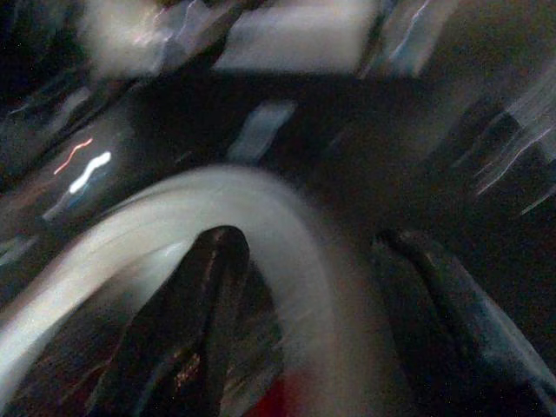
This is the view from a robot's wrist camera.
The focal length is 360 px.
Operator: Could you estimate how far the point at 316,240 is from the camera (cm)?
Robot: 26.5
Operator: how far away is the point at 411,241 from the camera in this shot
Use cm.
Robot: 8.0
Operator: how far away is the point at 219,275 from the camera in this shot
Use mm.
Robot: 77
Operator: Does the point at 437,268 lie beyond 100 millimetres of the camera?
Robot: no
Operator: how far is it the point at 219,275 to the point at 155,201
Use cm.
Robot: 30.7
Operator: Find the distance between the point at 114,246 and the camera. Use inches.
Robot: 14.7
